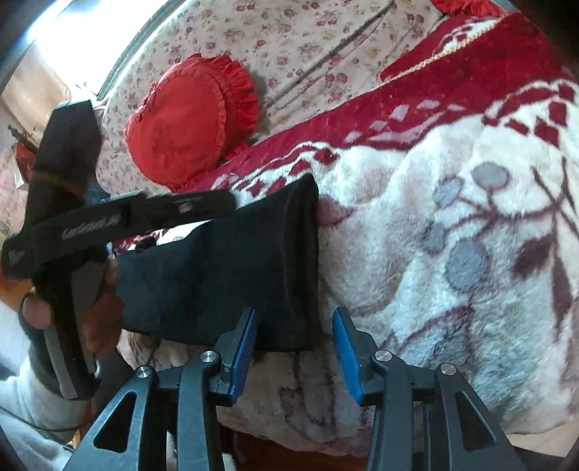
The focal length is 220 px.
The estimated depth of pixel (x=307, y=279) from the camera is 13.6 centimetres.
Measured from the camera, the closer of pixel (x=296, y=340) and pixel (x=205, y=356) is pixel (x=205, y=356).
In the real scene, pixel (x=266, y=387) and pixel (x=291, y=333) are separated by 5.8 centimetres, point to point.
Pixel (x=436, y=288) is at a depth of 10.0 centimetres.
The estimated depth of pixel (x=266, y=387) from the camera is 14.4 centimetres.
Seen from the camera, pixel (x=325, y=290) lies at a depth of 14.0 centimetres.
